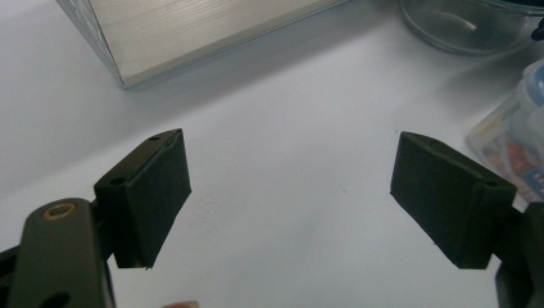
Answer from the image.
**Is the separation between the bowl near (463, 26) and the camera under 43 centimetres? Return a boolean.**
true

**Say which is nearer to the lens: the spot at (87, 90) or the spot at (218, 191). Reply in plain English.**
I'd say the spot at (218, 191).

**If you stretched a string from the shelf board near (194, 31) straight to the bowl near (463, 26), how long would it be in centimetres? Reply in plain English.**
I'd say 23.7 centimetres.

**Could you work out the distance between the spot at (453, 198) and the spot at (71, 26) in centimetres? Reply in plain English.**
About 32.8 centimetres, straight-line.

